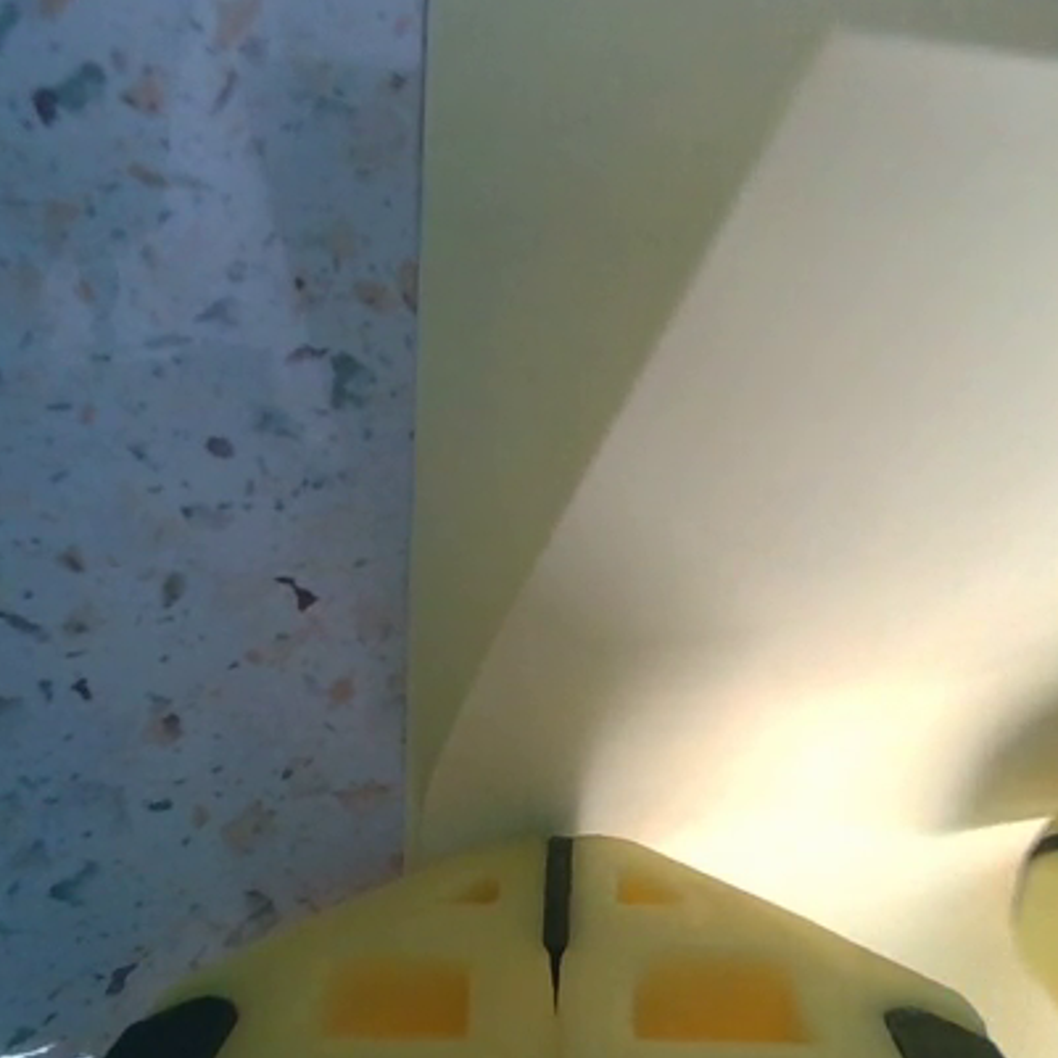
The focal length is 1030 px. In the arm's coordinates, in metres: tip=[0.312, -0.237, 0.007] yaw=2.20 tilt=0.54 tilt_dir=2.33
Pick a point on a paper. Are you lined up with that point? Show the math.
Paper: at (903, 317)
Going straight down, the gripper lands at: (548, 879)
Error right in the image: about 0.036 m
Error up in the image: about 0.048 m
Image right, in the arm's axes = (cos(yaw), sin(yaw)) = (cos(2.20), sin(2.20)) = (-0.589, 0.808)
Image up, in the arm's axes = (-sin(yaw), cos(yaw)) = (-0.808, -0.589)
Move = error right * image right + error up * image up = 0.036 * (-0.589, 0.808) + 0.048 * (-0.808, -0.589) = (-0.060, 0.001) m
New position = tip + move = (0.312, -0.237) + (-0.060, 0.001) = (0.252, -0.236) m
Length of the move = sqrt((-0.060)^2 + 0.001^2) = 0.060 m
Lined up (within 0.02 m)? 0.060 >= 0.02, so no
